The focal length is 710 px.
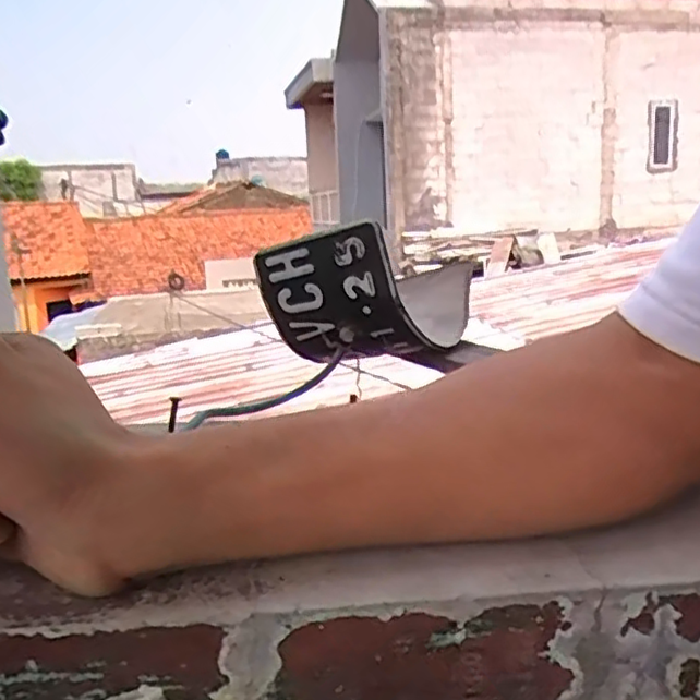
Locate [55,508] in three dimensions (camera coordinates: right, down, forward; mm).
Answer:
(-93, 50, 224)

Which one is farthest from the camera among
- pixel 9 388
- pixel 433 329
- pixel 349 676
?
pixel 433 329

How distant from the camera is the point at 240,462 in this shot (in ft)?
0.801

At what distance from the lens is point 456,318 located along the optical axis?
2.051ft

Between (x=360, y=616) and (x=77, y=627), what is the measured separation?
0.093 metres

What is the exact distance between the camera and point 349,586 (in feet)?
0.816

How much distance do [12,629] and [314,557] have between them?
0.338 feet

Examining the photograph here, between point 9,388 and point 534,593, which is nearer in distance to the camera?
point 9,388

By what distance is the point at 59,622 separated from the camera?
0.766ft

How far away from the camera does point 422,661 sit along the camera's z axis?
9.59 inches

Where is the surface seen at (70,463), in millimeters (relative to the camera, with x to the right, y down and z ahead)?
(-86, 35, 220)

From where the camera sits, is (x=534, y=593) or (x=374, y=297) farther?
(x=374, y=297)

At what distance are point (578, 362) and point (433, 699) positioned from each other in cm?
14.2

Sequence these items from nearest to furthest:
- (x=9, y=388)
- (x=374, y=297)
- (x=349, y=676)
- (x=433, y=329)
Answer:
1. (x=9, y=388)
2. (x=349, y=676)
3. (x=374, y=297)
4. (x=433, y=329)

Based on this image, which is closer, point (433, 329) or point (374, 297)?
point (374, 297)

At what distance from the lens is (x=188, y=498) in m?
0.237

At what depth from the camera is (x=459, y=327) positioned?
24.25 inches

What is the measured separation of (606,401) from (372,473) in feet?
0.329

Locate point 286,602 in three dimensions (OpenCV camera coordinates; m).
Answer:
(-0.022, 0.086, 0.242)

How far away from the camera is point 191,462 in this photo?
0.777ft

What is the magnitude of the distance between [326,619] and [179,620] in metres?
0.049

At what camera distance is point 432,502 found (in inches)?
10.36
